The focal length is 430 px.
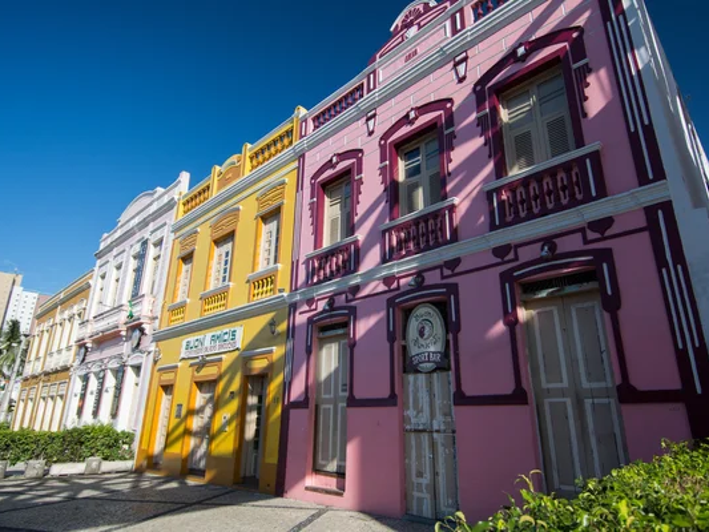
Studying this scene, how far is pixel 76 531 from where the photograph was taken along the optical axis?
20.0ft

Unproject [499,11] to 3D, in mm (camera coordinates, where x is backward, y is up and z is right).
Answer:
(-6893, 4145, 2364)

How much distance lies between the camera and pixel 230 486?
9164 millimetres

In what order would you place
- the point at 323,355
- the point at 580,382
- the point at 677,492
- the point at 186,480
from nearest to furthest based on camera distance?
the point at 677,492
the point at 580,382
the point at 323,355
the point at 186,480

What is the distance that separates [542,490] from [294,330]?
5.41 meters

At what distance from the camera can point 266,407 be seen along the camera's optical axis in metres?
9.03

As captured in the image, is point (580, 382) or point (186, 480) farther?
point (186, 480)

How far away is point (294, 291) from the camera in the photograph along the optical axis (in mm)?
9088

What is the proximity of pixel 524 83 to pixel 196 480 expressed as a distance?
34.8 ft

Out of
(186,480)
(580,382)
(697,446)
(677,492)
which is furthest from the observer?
(186,480)

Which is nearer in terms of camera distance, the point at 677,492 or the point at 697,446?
the point at 677,492

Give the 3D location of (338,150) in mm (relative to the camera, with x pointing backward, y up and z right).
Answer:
(-9412, 2518, -341)

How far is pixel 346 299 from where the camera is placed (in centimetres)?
804

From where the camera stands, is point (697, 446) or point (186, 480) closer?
point (697, 446)

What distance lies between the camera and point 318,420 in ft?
26.4

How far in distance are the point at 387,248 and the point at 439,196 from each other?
1.26m

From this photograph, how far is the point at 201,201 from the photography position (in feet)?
45.7

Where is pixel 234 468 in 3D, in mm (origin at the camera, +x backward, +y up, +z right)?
(-9232, -4317, -2537)

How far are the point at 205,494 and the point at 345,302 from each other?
4.73 meters

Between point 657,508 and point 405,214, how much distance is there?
622 centimetres

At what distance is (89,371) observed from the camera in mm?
16251

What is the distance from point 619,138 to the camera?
5210 mm

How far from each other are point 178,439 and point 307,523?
21.0 ft
